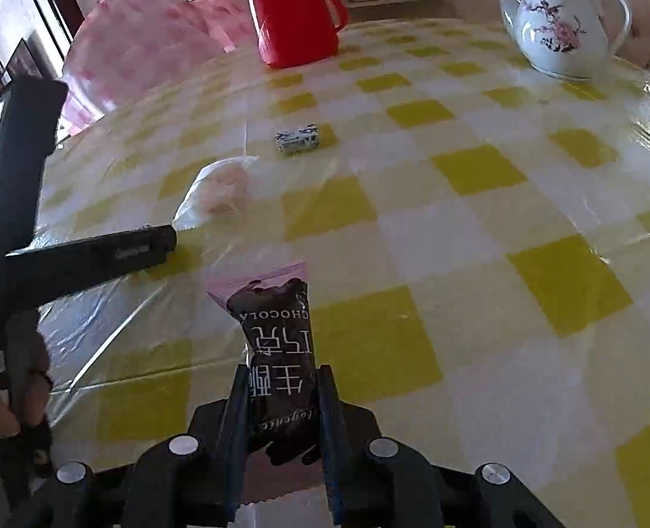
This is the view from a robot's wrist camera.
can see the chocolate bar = YES
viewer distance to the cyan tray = No cyan tray visible
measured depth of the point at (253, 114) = 404 millimeters
